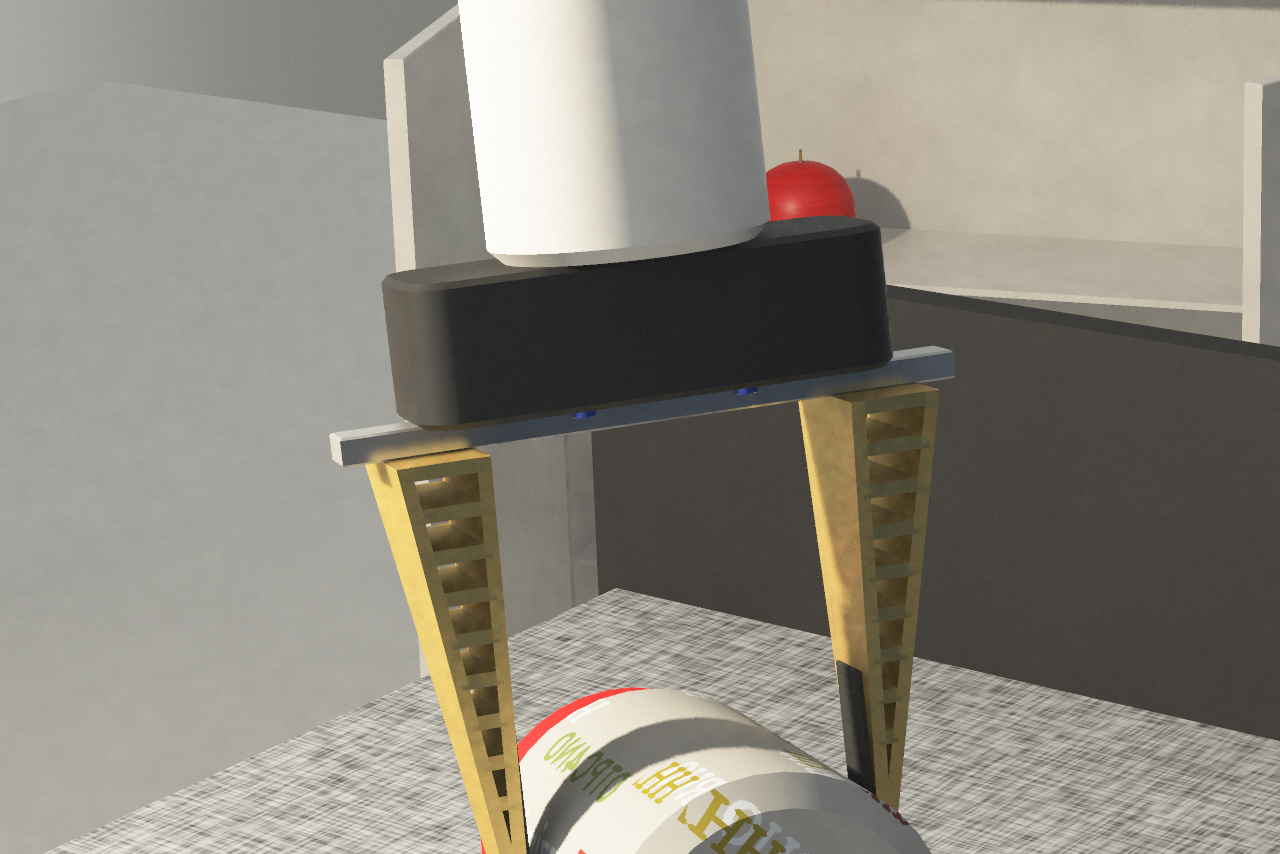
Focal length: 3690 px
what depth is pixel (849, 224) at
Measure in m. 0.8m
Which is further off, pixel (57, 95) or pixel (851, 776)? pixel (57, 95)
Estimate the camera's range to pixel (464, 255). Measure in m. 2.6m
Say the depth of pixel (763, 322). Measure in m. 0.7m
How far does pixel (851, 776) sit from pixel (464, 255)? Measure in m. 1.9m
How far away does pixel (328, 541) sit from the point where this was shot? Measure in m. 4.6m
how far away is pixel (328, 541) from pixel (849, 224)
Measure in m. 3.9m
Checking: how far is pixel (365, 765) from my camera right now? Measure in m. 1.7m
